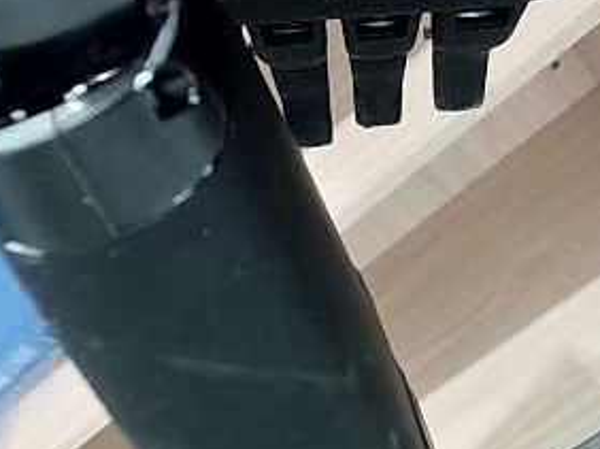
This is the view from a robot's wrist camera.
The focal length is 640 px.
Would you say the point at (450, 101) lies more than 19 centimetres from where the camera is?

no

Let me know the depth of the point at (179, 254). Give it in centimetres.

6.4 centimetres

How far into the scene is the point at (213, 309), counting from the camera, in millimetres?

68 millimetres

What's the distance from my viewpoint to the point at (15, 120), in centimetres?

5.9 centimetres

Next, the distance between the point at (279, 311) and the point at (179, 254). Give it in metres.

0.013 metres

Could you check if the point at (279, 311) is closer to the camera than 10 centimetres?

yes

